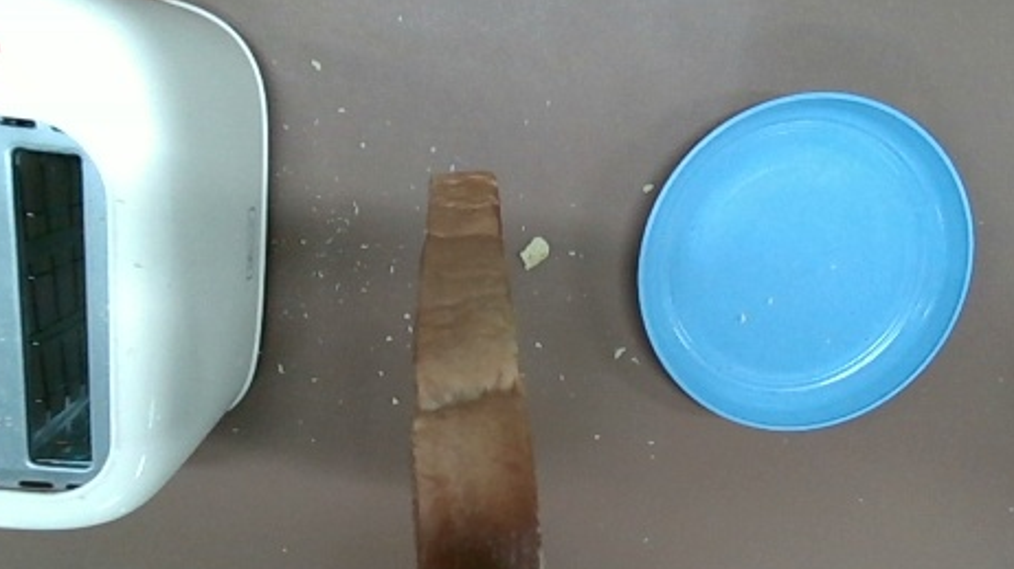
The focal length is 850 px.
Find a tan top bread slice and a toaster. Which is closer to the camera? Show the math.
Tan top bread slice: at (475, 471), depth ≈ 13.0 cm
Toaster: at (51, 141), depth ≈ 31.2 cm
Depths: 13.0 < 31.2
Answer: tan top bread slice
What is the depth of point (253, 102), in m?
0.432
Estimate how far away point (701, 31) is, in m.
0.471
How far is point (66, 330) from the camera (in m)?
0.382
